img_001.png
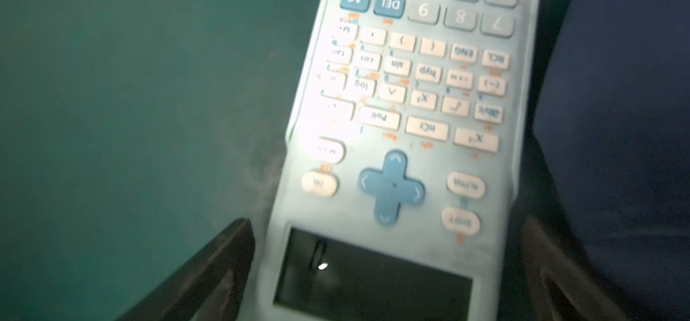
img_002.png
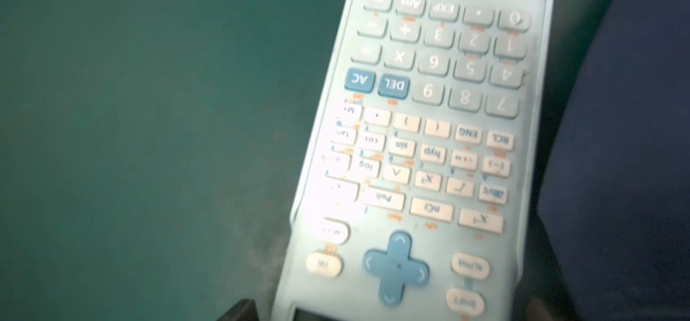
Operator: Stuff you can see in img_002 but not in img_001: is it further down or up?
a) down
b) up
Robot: b
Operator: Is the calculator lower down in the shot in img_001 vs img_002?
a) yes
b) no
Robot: b
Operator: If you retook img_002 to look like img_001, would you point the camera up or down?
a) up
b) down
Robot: b
